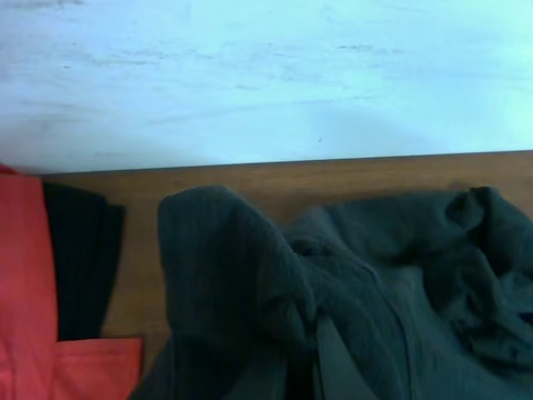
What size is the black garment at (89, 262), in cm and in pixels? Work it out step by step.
Actual size ~ 12.3 cm
Endpoints: (82, 191), (97, 336)
Size in the image = sqrt((97 - 82)**2 + (336 - 191)**2) = 146 px
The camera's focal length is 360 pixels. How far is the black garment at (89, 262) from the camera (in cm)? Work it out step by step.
Distance from the camera = focal length * actual size / size in the image = 360 * 12.3 / 146 = 30.3 cm
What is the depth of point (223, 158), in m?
0.350
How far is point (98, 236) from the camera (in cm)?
29.9
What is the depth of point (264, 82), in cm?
26.7
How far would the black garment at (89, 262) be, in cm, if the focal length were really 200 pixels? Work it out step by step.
Distance from the camera = focal length * actual size / size in the image = 200 * 12.3 / 146 = 16.8 cm
